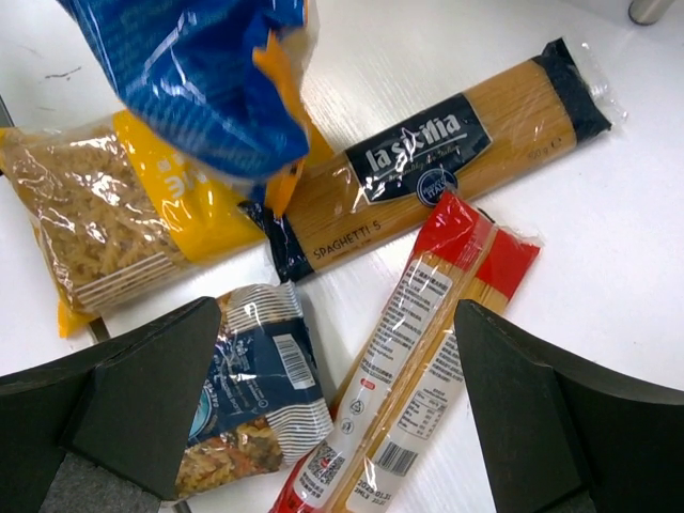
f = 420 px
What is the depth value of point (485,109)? 32.0 cm.
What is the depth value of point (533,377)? 8.6 cm.
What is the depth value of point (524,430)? 9.1 cm.
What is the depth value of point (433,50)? 36.0 cm.
